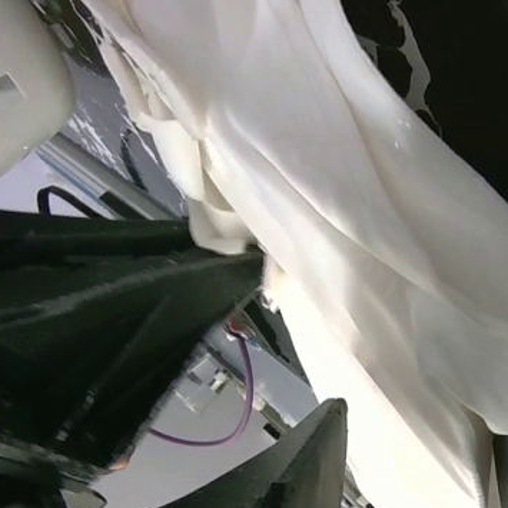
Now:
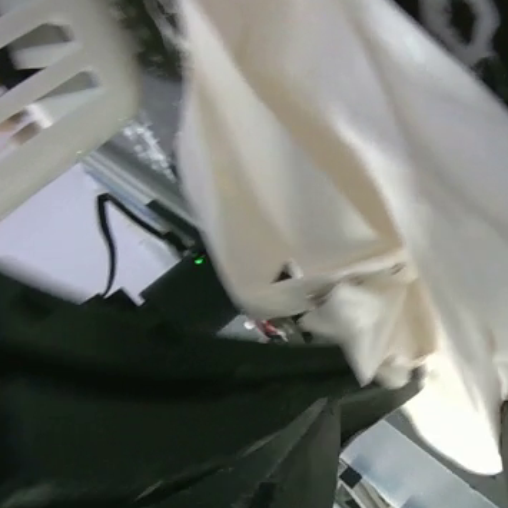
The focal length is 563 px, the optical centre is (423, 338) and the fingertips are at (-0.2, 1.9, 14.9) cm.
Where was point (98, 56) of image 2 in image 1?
[17, 60]
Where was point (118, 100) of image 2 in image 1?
[46, 105]
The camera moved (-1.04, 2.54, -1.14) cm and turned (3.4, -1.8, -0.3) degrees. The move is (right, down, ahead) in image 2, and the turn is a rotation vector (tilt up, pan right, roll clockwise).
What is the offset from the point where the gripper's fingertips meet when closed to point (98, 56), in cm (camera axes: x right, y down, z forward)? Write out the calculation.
Same point in image 1: (17, 60)
Lens distortion: small
With the camera's turn undone = (17, 60) rotated by (-3.4, 1.8, 0.3) degrees = (55, 104)
Disparity in y = 104 - 56 = 48 px
Pixels from centre = 104 - 338 = -234 px
Depth = (focal length * move down - pixels from centre * move ahead) / disparity = (563 * 2.54 - (-234) * (-1.14)) / 48 = (1430.02 - 266.76) / 48 = 1163.26 / 48 = 24.2 cm
Right of the camera: about -14.2 cm
Down from the camera: about -12.3 cm
Offset = (right, down, depth) - fingertips = (-14.2, -12.3, 24.2) - (-0.2, 1.9, 14.9) = (-14.0, -14.2, 9.3) cm
Between the fingers? no
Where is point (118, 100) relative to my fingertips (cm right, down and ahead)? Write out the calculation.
Same point in image 1: (46, 105)
Lens distortion: small
With the camera's turn undone = (46, 105) rotated by (-3.4, 1.8, 0.3) degrees = (80, 146)
Disparity in y = 146 - 100 = 46 px
Pixels from centre = 146 - 338 = -192 px
Depth = (focal length * move down - pixels from centre * move ahead) / disparity = (563 * 2.54 - (-192) * (-1.14)) / 46 = (1430.02 - 218.88) / 46 = 1211.14 / 46 = 26.3 cm
Right of the camera: about -14.5 cm
Down from the camera: about -11.3 cm
Offset = (right, down, depth) - fingertips = (-14.5, -11.3, 26.3) - (-0.2, 1.9, 14.9) = (-14.3, -13.2, 11.4) cm
Between the fingers? no
